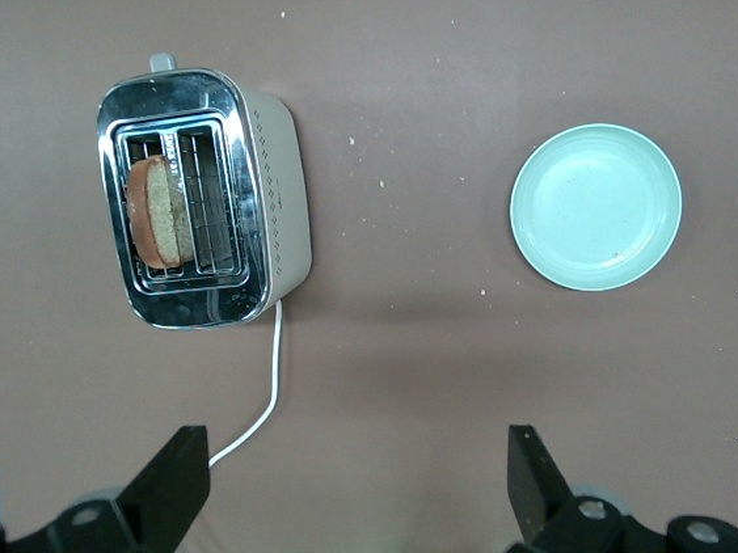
**How far forward of the tool tip is the bread slice, along the tool axis in m? Number only.**
0.294

**Is the fingertip distance to the toaster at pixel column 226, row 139 shorter than 0.7 m? Reply YES or NO.**
YES.

**Is the target, the bread slice, left or right of where the fingers are?**
left

**To aim straight at the bread slice, how far up or down in the end effector's frame should the gripper travel in m?**
up 0.071

